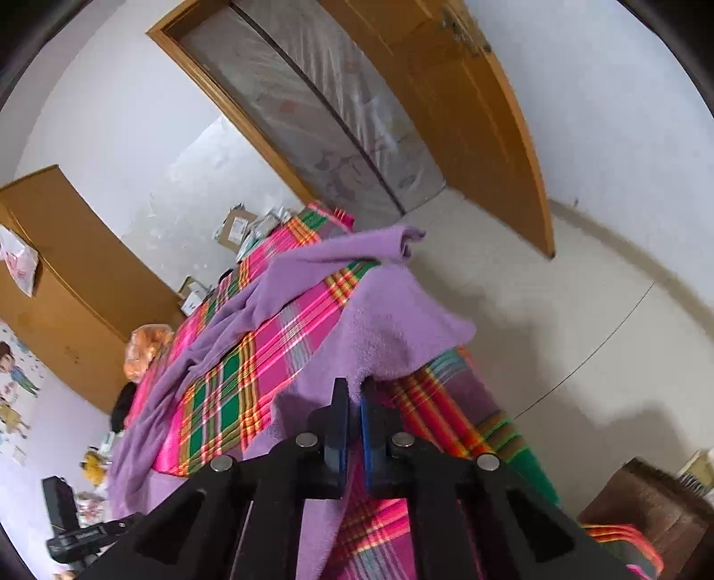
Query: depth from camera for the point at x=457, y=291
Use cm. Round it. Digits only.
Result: 110
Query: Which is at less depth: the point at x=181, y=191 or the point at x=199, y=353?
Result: point at x=199, y=353
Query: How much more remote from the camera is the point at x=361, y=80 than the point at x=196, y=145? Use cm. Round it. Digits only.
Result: 18
